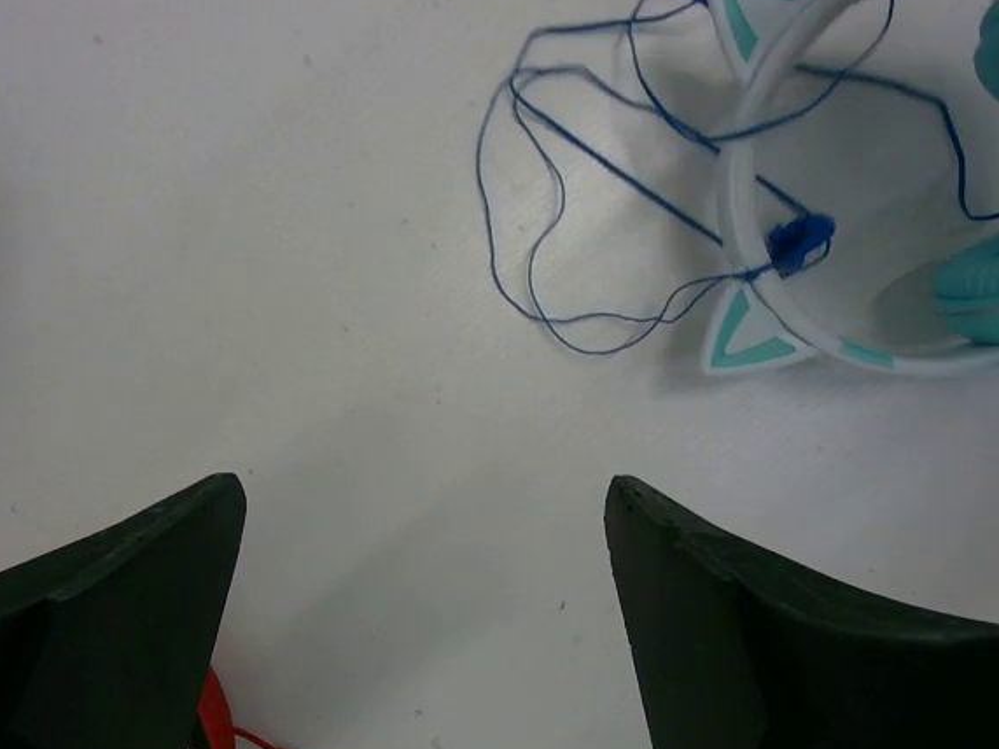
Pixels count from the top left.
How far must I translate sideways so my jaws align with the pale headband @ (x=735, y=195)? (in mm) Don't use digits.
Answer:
One hundred thirty-four millimetres right.
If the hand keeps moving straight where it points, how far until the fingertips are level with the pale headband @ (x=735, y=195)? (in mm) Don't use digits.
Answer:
One hundred eighty-five millimetres.
